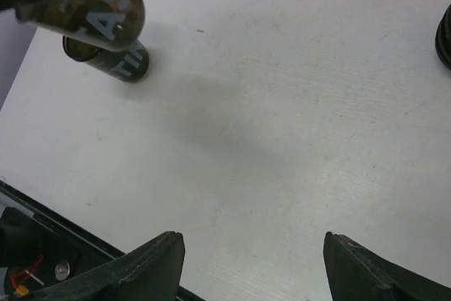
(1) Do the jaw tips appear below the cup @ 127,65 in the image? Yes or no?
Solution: Yes.
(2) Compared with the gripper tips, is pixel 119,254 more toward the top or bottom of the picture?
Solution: Bottom.
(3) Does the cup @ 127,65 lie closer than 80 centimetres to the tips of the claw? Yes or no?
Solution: Yes.
